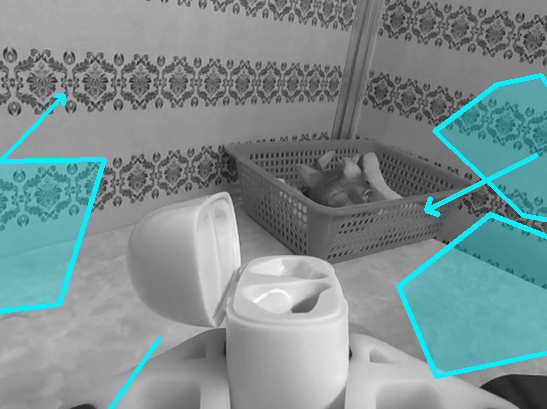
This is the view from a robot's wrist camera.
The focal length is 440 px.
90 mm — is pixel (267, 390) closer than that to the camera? yes
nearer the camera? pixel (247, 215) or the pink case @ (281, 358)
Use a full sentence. Of the pink case @ (281, 358) and pixel (247, 215), the one nearer the lens is the pink case @ (281, 358).
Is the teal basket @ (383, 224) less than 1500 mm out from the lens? yes
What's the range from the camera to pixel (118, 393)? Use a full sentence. Seen from the camera, pixel (118, 393) lies at a depth of 68 mm.
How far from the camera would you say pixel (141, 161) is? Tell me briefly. From the lens, pixel (141, 161) is about 615 mm away.
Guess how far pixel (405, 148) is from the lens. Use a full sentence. The estimated depth of pixel (405, 148) from the camera is 847 mm.
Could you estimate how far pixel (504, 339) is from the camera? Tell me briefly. Along the camera's viewing axis, pixel (504, 339) is 513 mm out.
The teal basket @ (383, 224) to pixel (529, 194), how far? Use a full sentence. The estimated distance from pixel (529, 194) to the teal basket @ (383, 224) is 283 mm.
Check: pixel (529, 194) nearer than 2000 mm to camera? yes
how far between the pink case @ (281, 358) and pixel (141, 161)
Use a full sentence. A straight line from the pink case @ (281, 358) to pixel (141, 161) would be 585 mm long.
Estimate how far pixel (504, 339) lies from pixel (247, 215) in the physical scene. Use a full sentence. Taking depth into account, pixel (247, 215) and pixel (504, 339) are 405 mm apart.
